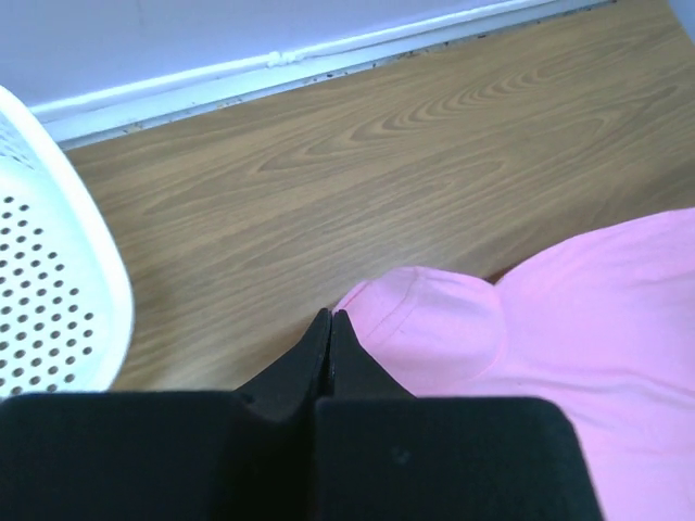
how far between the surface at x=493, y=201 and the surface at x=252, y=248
23.5 cm
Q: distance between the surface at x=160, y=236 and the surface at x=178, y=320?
6.9 cm
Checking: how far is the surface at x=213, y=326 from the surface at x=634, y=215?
44.2 cm
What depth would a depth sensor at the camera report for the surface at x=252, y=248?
34.9 cm
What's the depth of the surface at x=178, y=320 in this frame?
32.2 cm
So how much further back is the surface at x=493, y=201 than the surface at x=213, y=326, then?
8.8 cm
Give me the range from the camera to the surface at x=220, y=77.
39.1 cm
